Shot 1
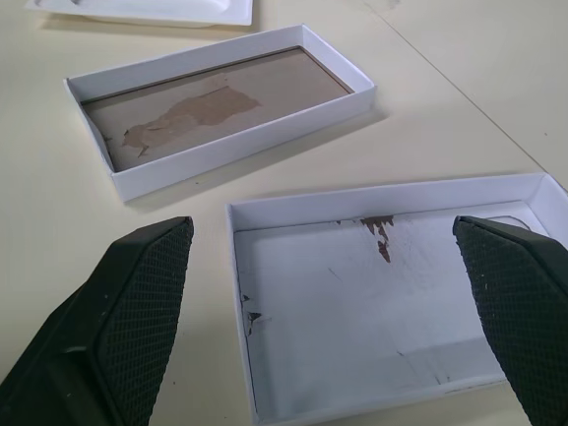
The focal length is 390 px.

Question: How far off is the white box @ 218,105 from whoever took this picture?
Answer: 10.7 in

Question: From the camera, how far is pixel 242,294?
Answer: 7.2 in

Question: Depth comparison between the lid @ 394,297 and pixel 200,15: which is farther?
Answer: Pixel 200,15

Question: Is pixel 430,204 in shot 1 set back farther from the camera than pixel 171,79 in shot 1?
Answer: No

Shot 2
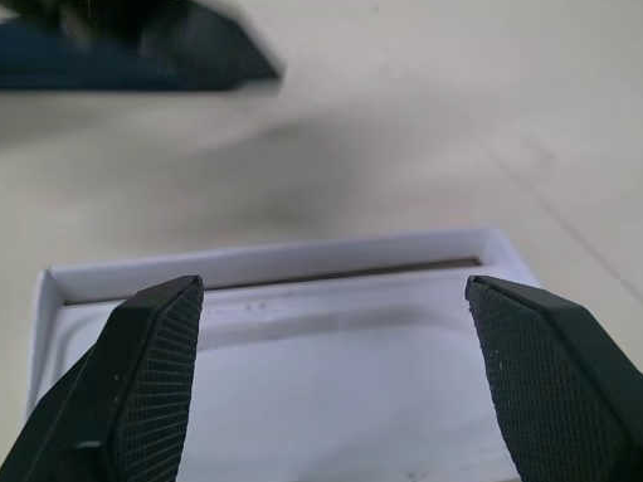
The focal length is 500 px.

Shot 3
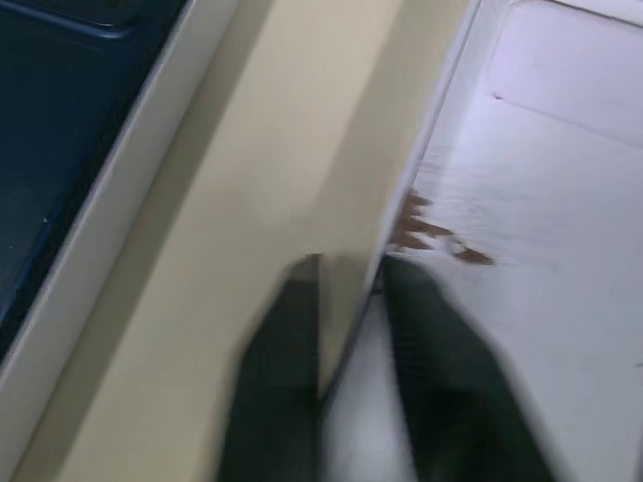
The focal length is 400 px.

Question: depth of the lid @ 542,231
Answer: 4.3 in

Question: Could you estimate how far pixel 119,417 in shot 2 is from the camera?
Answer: 2.3 in

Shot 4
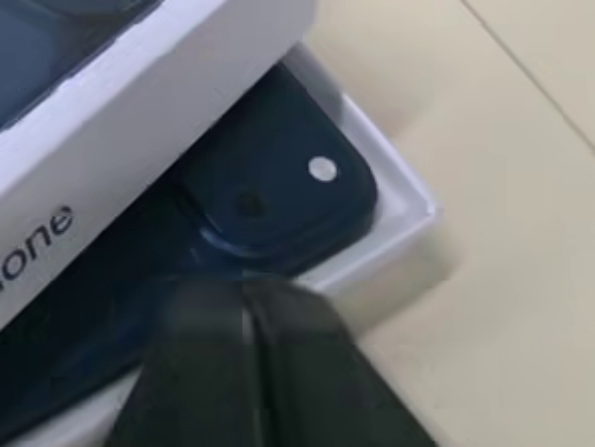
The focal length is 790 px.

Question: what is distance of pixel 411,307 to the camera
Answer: 7.4 in

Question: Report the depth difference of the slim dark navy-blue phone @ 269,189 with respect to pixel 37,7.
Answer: 1.4 in

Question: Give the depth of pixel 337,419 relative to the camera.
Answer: 2.6 in

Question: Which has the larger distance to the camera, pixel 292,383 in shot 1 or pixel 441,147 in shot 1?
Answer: Pixel 441,147 in shot 1

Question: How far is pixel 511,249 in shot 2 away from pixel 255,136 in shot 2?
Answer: 5.8 in

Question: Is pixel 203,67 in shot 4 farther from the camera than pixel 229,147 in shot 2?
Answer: No

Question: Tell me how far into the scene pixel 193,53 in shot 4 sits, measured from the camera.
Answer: 4.9 in

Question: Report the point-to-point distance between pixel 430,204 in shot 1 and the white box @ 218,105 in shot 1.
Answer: 6.1 in

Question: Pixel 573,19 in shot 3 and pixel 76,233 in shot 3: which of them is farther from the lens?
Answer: Pixel 573,19 in shot 3

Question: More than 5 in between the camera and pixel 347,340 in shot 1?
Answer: Yes

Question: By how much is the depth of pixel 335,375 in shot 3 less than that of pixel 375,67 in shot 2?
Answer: 10.6 in

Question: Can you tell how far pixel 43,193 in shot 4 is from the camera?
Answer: 4.2 in

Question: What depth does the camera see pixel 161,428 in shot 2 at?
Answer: 2.8 in

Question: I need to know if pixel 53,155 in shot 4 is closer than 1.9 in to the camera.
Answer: No

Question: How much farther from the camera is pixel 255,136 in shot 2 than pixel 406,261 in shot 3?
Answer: 7.0 in

